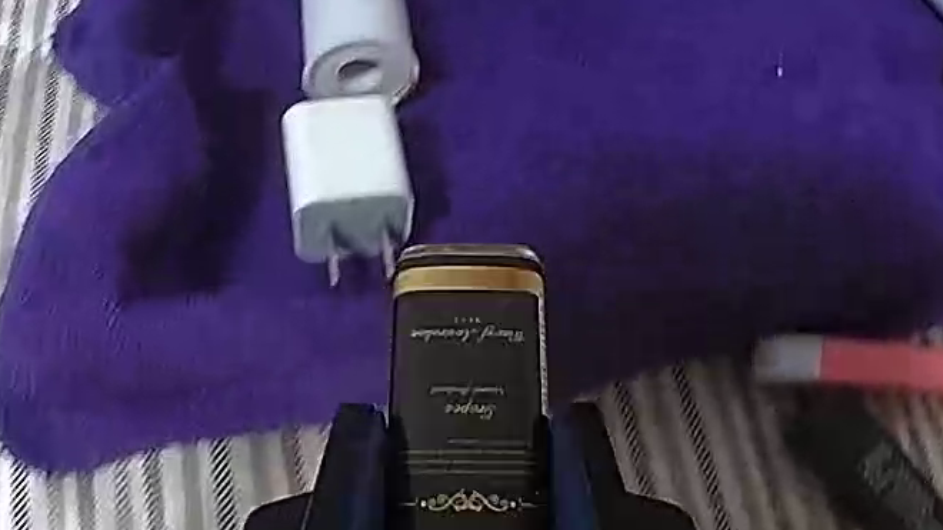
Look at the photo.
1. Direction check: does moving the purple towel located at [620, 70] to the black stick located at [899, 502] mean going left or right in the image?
right
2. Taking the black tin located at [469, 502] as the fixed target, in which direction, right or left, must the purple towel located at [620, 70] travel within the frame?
left
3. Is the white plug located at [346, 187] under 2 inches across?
yes
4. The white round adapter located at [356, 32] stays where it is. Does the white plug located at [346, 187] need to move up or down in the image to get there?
up
